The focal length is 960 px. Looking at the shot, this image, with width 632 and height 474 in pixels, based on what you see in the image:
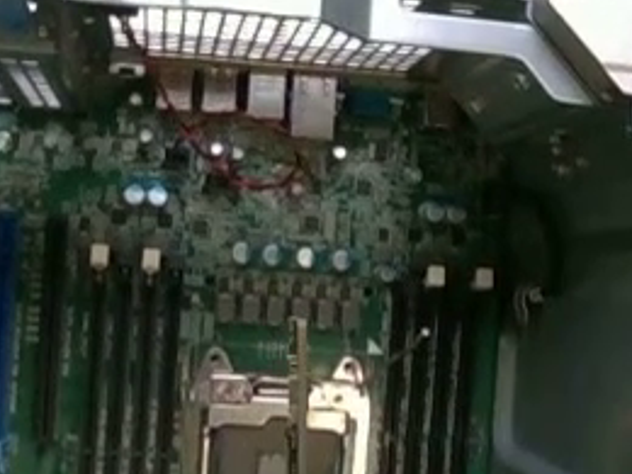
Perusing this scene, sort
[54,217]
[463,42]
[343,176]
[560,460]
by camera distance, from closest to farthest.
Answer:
[463,42] < [560,460] < [54,217] < [343,176]

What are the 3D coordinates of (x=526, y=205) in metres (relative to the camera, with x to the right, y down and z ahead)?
(0.083, -0.012, 0.394)

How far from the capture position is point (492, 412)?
0.414 meters

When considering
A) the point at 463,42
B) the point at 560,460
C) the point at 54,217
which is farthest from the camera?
the point at 54,217

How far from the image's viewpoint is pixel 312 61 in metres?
0.369

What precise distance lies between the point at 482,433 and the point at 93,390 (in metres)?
0.166

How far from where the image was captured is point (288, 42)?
34.1 centimetres

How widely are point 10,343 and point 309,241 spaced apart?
0.427ft

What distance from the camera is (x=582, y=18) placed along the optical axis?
26.9 cm

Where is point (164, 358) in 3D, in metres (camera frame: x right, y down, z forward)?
(-0.063, 0.050, 0.389)

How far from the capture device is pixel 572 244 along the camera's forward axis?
355 mm

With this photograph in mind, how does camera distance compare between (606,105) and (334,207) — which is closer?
(606,105)

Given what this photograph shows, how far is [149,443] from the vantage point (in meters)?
0.387

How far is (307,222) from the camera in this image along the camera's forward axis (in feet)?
1.326

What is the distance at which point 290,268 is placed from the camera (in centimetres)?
40.2

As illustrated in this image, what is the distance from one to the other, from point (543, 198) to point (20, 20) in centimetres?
21.1

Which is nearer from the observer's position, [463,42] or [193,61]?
[463,42]

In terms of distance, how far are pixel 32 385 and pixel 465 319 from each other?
0.601ft

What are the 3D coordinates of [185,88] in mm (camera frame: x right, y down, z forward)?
(-52, -59, 384)

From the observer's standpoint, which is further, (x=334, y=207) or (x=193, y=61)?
(x=334, y=207)

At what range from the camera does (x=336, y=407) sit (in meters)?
0.400

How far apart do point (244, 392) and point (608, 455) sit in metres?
0.148

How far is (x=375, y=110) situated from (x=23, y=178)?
0.148 metres
